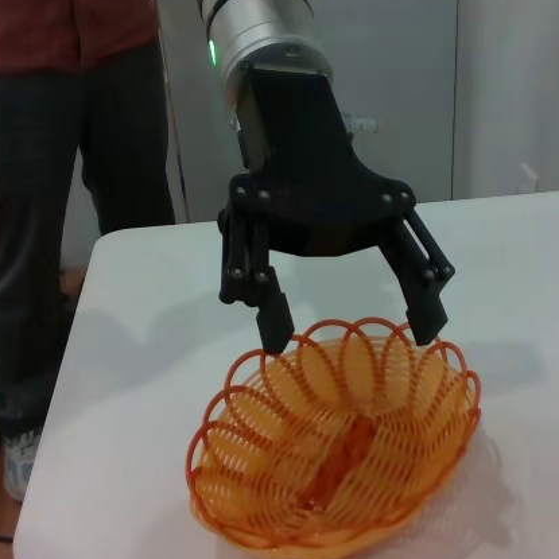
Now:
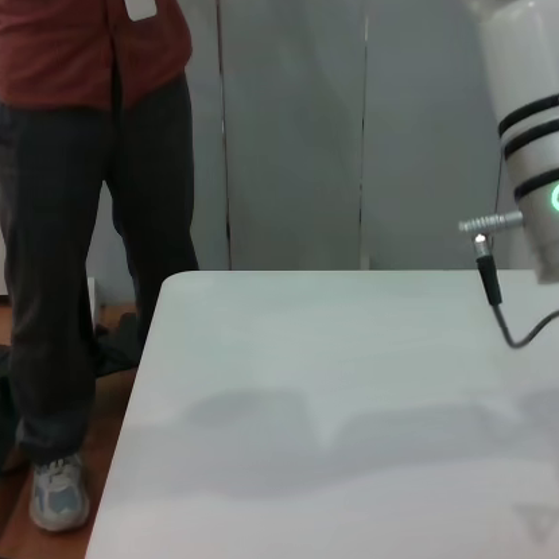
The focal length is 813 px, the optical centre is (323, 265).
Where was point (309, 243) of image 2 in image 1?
hidden
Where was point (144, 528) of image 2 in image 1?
[76, 498]
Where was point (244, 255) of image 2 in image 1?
[201, 207]
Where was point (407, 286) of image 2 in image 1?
hidden
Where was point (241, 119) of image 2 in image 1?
[182, 66]
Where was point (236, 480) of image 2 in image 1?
[173, 438]
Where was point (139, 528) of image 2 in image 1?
[70, 498]
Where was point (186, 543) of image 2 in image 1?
[121, 509]
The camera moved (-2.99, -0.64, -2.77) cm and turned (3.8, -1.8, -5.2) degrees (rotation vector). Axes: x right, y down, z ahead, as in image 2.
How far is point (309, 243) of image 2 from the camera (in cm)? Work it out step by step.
Same point in image 1: hidden, so can't triangulate
Estimated depth: about 189.0 cm
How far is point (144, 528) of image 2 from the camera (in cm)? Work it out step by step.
Same point in image 1: (76, 498)
Lens distortion: small
With the camera's turn undone = (76, 498) rotated by (-3.8, 1.8, 5.2) degrees = (76, 532)
Shift in x = 76 - 144 = -68 px
Pixels from centre = 76 - 323 = -247 px
Depth = (focal length * move right - pixels from centre * move ahead) / shift = (813 * (-2.99) - (-247) * (-2.77)) / (-68) = (-2430.87 - 684.19) / (-68) = -3115.06 / (-68) = 45.8 cm
